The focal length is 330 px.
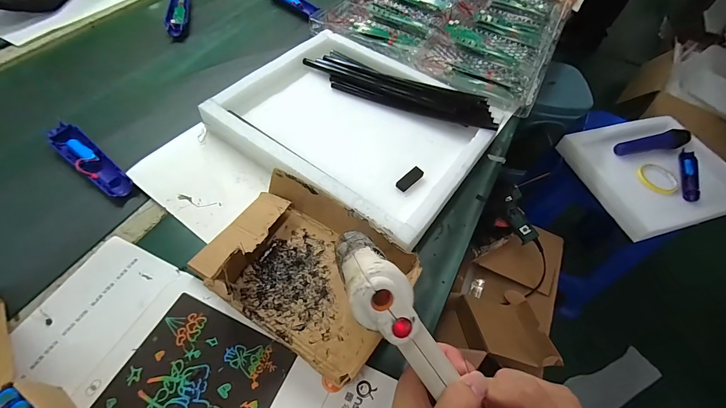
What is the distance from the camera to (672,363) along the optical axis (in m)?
1.015

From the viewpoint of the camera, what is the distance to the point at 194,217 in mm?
411

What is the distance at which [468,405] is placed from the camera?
0.205 m

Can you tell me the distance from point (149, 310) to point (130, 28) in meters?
0.558

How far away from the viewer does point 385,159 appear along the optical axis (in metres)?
0.489

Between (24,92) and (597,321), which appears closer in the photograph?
(24,92)

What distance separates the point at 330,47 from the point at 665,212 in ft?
2.470

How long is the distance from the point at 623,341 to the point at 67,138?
150.6cm

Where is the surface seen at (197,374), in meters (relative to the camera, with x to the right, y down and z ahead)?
(-0.159, 0.164, 0.321)

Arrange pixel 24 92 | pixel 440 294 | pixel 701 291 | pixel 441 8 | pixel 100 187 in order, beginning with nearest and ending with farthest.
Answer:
pixel 440 294 → pixel 100 187 → pixel 24 92 → pixel 441 8 → pixel 701 291

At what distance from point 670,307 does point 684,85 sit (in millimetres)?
876

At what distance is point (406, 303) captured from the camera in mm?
195

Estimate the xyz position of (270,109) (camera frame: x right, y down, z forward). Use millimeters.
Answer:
(-139, -142, 500)

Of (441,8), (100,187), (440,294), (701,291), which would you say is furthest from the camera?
(701,291)

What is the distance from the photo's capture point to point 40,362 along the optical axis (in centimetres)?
31.1

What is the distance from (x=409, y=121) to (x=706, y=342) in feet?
3.990

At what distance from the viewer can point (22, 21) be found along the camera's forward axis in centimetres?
59.0

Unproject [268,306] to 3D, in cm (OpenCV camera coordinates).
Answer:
(-10.2, 11.1, 36.0)

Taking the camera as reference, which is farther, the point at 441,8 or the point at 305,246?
the point at 441,8

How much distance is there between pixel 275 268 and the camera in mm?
385

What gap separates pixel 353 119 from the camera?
20.37 inches

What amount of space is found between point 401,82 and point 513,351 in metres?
0.597

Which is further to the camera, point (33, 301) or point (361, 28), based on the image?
point (361, 28)
